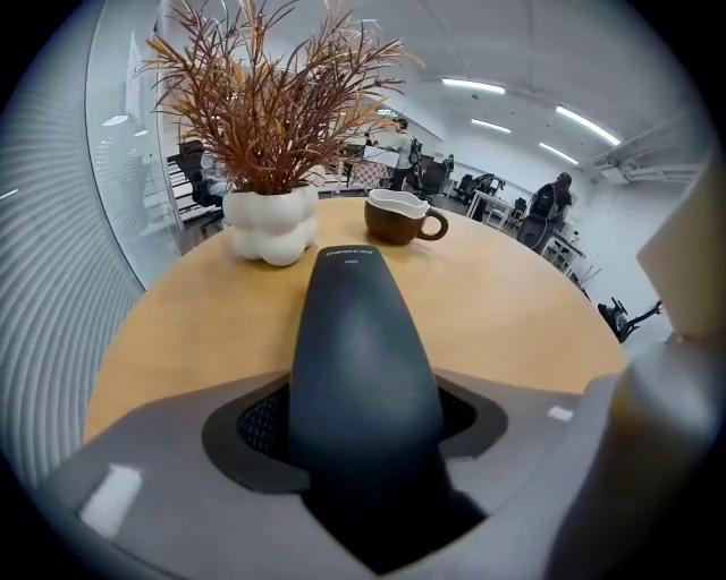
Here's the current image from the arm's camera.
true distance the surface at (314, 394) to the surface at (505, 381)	16.1 cm
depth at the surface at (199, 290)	14.3 cm
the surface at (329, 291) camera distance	10.0 cm
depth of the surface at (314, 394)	6.5 cm
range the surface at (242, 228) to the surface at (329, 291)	12.5 cm
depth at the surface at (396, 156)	235.0 cm
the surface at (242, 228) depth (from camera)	14.6 cm
